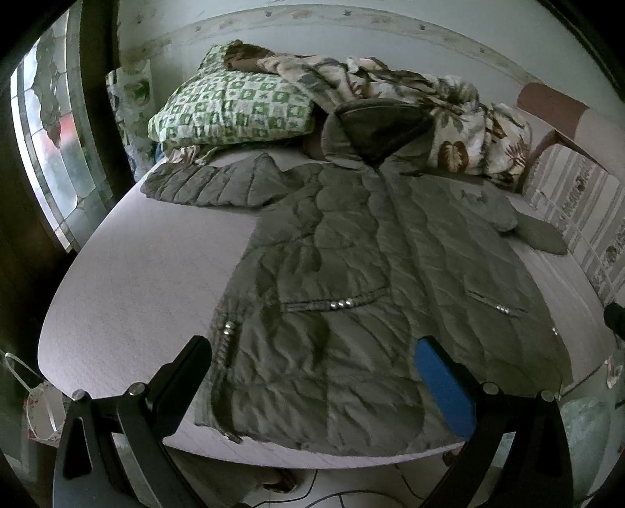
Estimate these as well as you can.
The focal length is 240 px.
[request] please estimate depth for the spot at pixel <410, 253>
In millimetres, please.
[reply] 355 millimetres.
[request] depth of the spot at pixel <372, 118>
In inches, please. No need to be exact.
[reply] 19 inches.
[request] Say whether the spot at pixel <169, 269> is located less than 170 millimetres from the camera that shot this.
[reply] Nope.
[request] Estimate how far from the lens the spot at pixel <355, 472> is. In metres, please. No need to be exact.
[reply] 0.19 metres.
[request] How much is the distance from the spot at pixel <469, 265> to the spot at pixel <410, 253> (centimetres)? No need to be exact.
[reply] 11 centimetres.
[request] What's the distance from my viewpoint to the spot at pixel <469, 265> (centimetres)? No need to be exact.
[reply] 34 centimetres.
